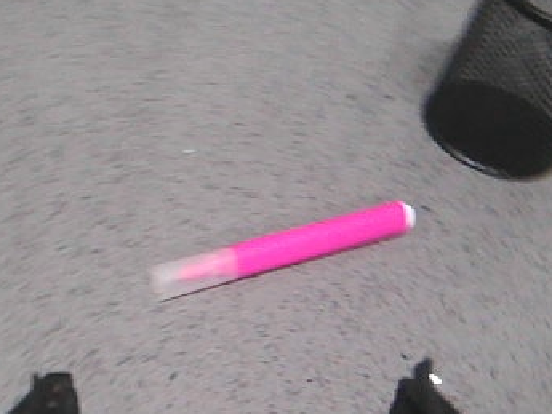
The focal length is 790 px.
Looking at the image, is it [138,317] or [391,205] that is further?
[391,205]

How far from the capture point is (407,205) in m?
0.379

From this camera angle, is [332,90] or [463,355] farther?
[332,90]

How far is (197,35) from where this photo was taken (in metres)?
0.457

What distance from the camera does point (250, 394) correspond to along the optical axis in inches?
12.16

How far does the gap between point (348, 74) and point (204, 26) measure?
89 mm

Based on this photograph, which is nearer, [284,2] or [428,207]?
[428,207]

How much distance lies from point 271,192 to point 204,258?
0.067 m

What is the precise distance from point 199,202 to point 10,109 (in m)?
0.106

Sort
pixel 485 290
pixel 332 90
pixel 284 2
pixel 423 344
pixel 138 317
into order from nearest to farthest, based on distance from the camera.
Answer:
pixel 138 317 < pixel 423 344 < pixel 485 290 < pixel 332 90 < pixel 284 2

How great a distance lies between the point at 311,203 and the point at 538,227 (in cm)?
11.8

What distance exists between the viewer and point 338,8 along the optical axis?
50.9 centimetres

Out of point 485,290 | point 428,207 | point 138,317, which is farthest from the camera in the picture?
point 428,207

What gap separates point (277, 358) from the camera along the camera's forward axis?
322 millimetres

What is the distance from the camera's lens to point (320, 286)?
0.353 m

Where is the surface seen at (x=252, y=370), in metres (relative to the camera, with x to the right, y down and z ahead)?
(-0.010, 0.065, 0.316)

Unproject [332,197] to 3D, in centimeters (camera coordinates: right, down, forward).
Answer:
(2.8, -0.5, 39.3)

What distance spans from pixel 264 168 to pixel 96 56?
0.375ft

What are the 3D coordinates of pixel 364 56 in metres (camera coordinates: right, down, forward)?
(0.053, -0.091, 0.478)

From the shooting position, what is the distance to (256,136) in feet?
1.345

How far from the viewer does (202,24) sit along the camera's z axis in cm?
46.5

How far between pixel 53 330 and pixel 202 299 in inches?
2.47

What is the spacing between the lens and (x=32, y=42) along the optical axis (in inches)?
16.58
